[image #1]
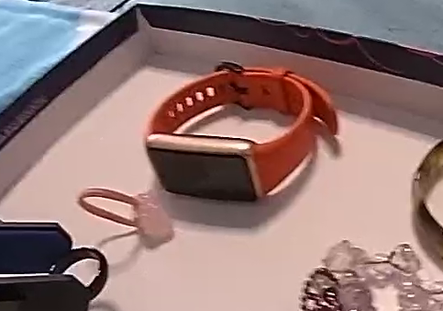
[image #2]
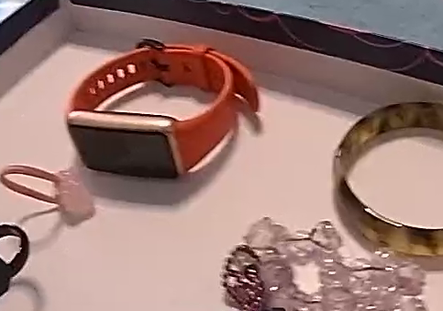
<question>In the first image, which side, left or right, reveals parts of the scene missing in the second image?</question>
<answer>Left</answer>
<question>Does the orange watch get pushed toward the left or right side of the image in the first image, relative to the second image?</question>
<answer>Right</answer>
